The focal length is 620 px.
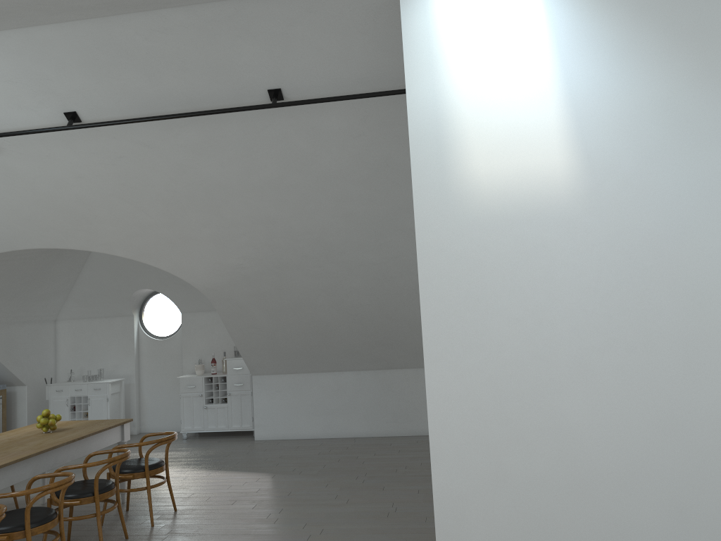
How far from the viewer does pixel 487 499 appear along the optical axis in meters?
3.48

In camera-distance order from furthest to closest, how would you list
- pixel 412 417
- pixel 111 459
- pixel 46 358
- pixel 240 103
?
pixel 46 358, pixel 412 417, pixel 240 103, pixel 111 459

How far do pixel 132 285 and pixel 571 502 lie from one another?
25.5 ft

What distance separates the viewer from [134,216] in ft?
21.6

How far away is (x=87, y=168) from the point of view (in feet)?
20.0

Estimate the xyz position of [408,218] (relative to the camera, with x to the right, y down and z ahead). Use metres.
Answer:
(0.50, -0.35, 6.42)

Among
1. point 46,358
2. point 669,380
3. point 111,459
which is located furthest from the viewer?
point 46,358

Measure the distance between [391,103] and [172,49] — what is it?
1.85 m

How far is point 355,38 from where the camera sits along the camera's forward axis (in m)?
4.93

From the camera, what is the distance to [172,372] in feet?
32.9

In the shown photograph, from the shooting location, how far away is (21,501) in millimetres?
6412

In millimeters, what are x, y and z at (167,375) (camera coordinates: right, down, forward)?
(-3108, 1994, 10037)

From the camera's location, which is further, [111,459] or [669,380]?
[111,459]

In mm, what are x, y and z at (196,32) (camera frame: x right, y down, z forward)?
(-1305, -1738, 4954)

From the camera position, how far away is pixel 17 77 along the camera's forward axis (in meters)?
5.34

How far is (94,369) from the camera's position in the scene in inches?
397

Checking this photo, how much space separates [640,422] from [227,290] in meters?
5.15

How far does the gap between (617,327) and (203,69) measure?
3776 millimetres

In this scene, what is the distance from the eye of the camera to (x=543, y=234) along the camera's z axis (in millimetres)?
3554

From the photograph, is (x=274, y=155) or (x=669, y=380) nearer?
(x=669, y=380)

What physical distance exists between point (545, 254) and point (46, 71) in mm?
4379

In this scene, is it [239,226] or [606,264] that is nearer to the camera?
[606,264]

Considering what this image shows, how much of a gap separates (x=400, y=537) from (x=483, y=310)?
225 cm
